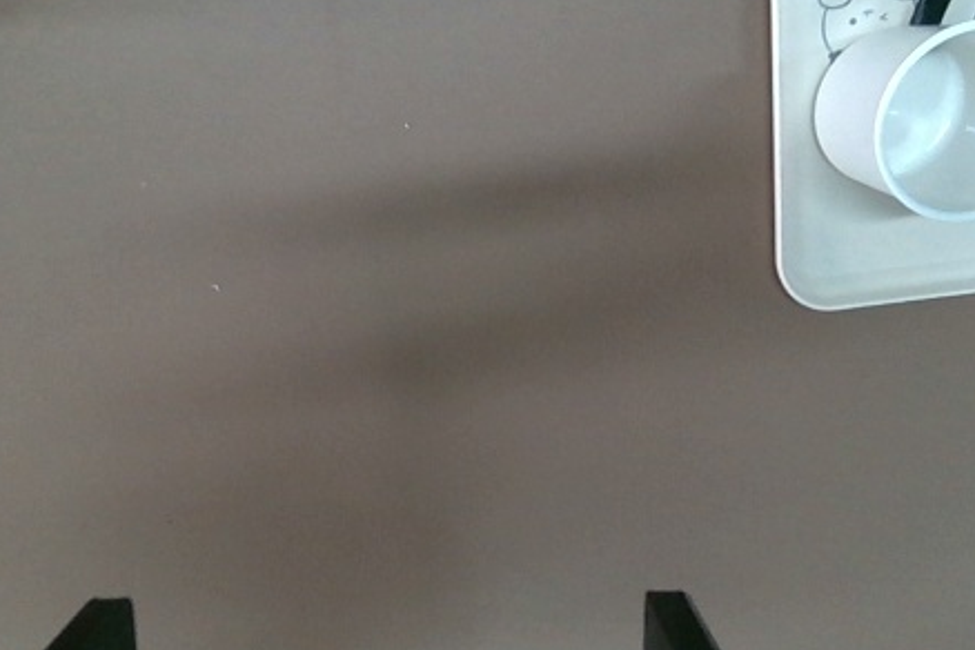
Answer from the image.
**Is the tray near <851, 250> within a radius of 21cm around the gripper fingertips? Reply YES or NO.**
NO

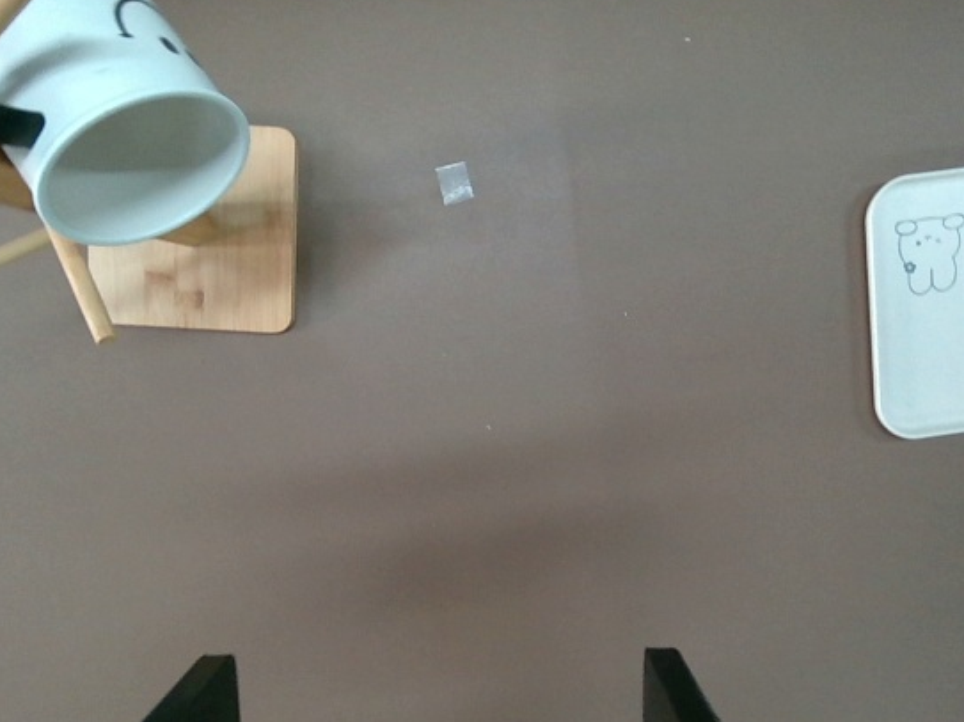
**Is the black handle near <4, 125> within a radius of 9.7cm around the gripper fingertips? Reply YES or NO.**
NO

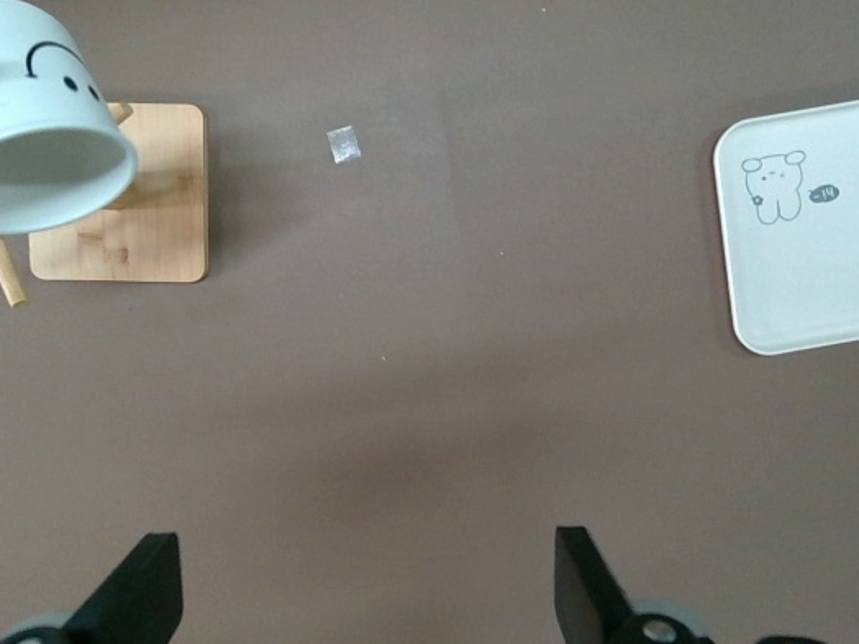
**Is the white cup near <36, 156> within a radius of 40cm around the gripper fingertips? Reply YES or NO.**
YES

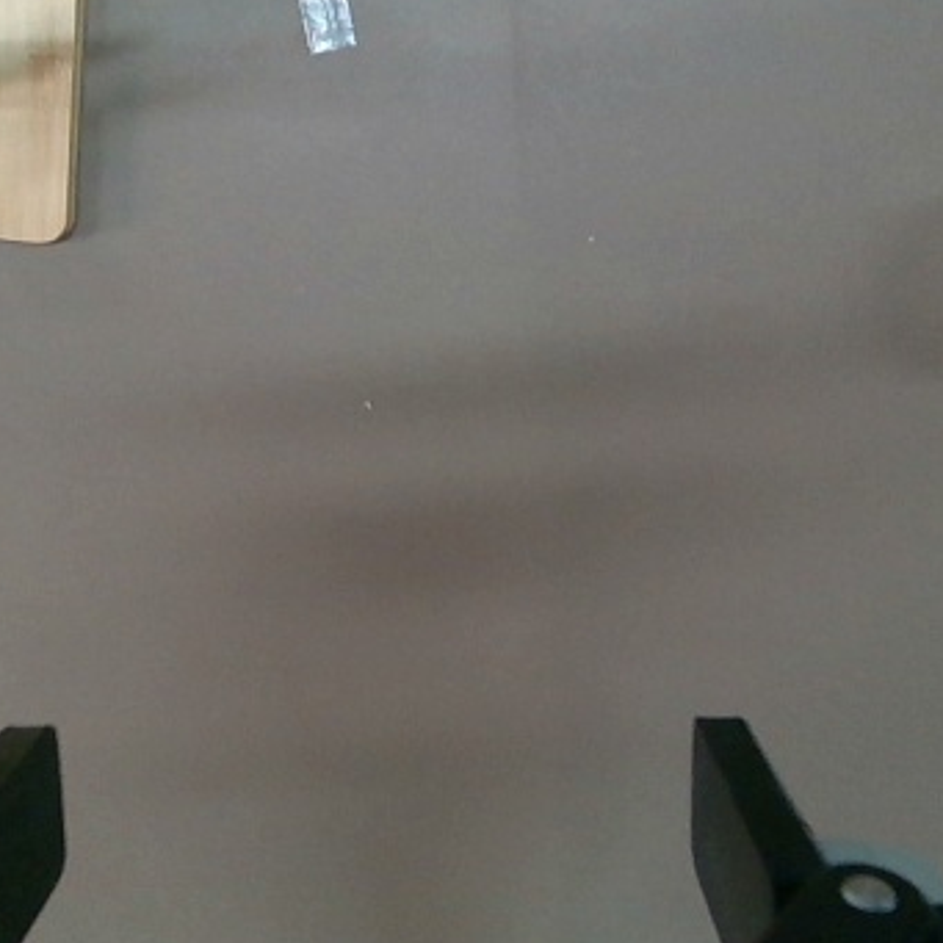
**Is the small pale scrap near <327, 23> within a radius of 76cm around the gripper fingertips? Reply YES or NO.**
YES

